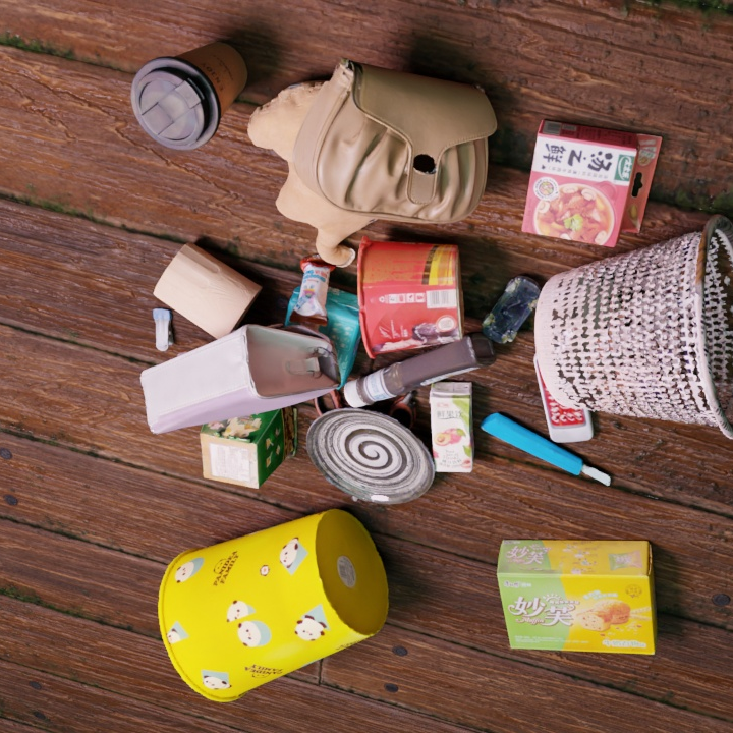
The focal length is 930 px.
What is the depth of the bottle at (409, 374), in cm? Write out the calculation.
Endpoints: (343, 396), (492, 345)
True size ≈ 19.4 cm
Apparent size = √((492 - 343)² + (396 - 345)²) = 157 px
Depth = focal length · true size / apparent size = 930 · 19.4 / 157 = 114.9 cm
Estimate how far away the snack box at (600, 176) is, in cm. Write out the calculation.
Endpoints: (529, 174), (648, 194)
True size ≈ 12.7 cm
Apparent size = √((648 - 529)² + (194 - 174)²) = 121 px
Depth = focal length · true size / apparent size = 930 · 12.7 / 121 = 97.6 cm
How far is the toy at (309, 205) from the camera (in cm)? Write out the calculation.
Endpoints: (281, 90), (344, 267)
True size ≈ 20.7 cm
Apparent size = √((344 - 281)² + (267 - 90)²) = 188 px
Depth = focal length · true size / apparent size = 930 · 20.7 / 188 = 102.4 cm
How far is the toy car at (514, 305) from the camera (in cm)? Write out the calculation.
Endpoints: (533, 279), (492, 341)
True size ≈ 8.8 cm
Apparent size = √((533 - 492)² + (341 - 279)²) = 74 px
Depth = focal length · true size / apparent size = 930 · 8.8 / 74 = 110.6 cm
